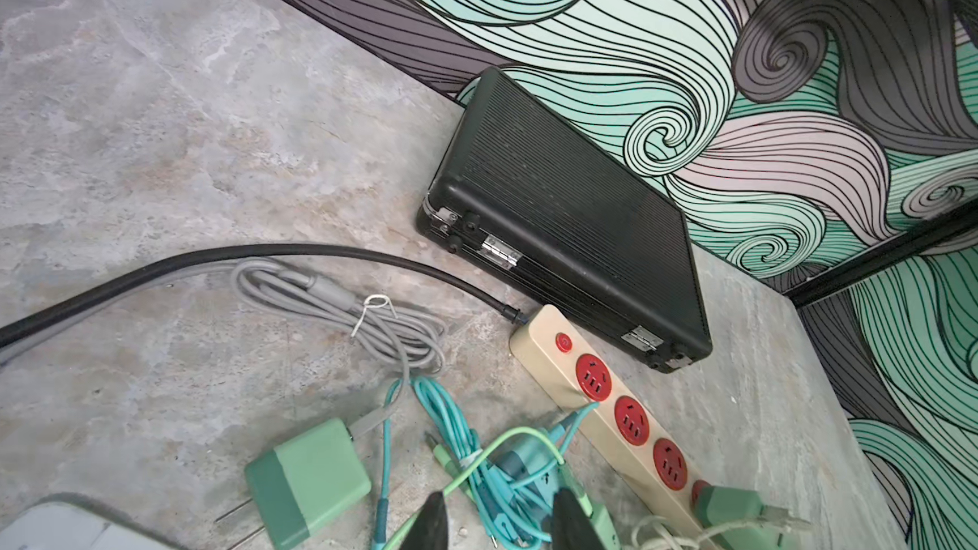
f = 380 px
- Seen in this image, does the beige power strip located at column 612, row 403 lie right or left of the gripper?
- Right
- Looking at the picture, are the fingertips to the right or to the left of the green charger located at column 735, row 512?
- Left
- Against the beige power strip located at column 612, row 403, is the green charger located at column 735, row 512 down or up in the picture?
- Down
- Is 20 cm forward too far, in the sense that the gripper's fingertips would go past the green charger located at column 735, row 512? True or false?
- True
